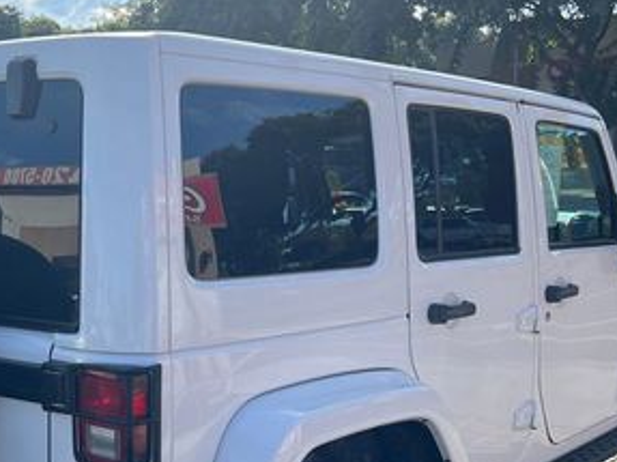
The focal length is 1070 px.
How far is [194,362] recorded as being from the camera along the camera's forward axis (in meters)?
2.57

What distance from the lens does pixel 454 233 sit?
11.7 ft

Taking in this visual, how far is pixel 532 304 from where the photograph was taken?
12.9ft

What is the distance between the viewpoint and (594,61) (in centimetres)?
3485

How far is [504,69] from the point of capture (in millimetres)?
40396

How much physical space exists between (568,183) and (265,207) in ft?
6.22

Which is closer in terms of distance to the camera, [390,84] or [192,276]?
[192,276]

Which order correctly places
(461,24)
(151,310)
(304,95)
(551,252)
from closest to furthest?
1. (151,310)
2. (304,95)
3. (551,252)
4. (461,24)

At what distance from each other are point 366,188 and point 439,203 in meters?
0.40

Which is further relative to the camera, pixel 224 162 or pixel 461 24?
pixel 461 24

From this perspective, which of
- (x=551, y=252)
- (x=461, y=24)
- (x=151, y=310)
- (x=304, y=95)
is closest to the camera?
(x=151, y=310)

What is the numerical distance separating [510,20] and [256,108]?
30.2 meters

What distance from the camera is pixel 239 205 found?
9.20 ft

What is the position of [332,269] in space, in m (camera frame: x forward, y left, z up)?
(3.03, -0.07, -0.11)

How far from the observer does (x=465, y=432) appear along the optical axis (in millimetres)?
3578

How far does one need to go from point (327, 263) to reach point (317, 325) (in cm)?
19

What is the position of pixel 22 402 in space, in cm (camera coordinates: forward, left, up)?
(266, 73, -44)

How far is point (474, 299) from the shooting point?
3582mm

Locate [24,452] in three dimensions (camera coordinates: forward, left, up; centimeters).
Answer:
(265, 72, -56)

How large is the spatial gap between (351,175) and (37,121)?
3.04 feet

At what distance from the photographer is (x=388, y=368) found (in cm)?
318

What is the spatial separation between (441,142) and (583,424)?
156 centimetres
